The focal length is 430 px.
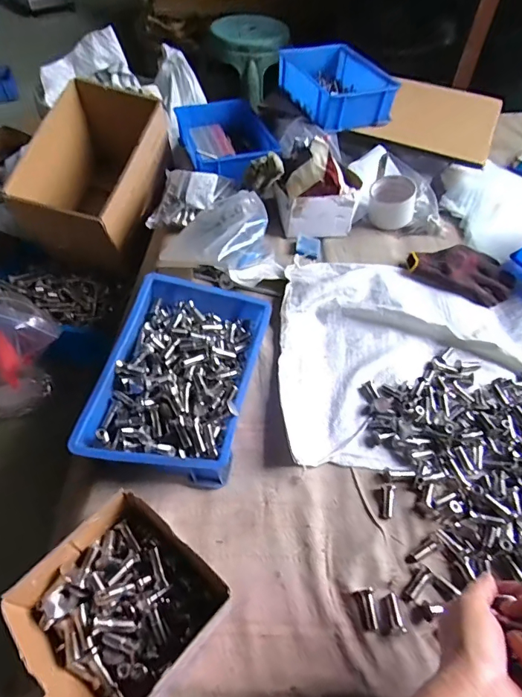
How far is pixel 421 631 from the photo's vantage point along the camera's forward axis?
1.378ft

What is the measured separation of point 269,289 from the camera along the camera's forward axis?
0.683m

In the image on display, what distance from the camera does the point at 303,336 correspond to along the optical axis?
64.2 cm

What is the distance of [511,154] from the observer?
0.991 meters

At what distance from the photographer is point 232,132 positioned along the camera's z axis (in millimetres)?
1009

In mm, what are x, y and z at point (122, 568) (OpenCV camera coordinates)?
(-133, 210, 407)

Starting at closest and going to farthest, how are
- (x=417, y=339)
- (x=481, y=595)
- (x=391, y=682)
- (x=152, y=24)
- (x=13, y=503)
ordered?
(x=481, y=595) < (x=391, y=682) < (x=417, y=339) < (x=13, y=503) < (x=152, y=24)

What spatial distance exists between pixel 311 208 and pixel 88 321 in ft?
1.748

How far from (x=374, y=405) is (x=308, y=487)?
0.148 meters

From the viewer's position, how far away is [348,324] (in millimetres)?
661

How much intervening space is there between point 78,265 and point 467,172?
33.63 inches

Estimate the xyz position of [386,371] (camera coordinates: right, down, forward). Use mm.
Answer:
(178, 32, 604)

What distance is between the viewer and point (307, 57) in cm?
95.4

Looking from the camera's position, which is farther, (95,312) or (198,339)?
(95,312)

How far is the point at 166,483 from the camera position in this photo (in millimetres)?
511

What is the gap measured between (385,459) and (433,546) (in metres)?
0.110

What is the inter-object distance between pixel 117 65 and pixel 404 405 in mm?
1180

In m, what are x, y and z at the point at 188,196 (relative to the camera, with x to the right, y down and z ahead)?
(-0.131, -0.276, 0.772)

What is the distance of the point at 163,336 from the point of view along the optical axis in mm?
541

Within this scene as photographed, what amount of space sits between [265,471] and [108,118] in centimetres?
86.3

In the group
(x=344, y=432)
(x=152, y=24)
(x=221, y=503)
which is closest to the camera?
(x=221, y=503)

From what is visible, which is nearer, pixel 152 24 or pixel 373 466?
pixel 373 466

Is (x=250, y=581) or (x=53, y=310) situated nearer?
(x=250, y=581)
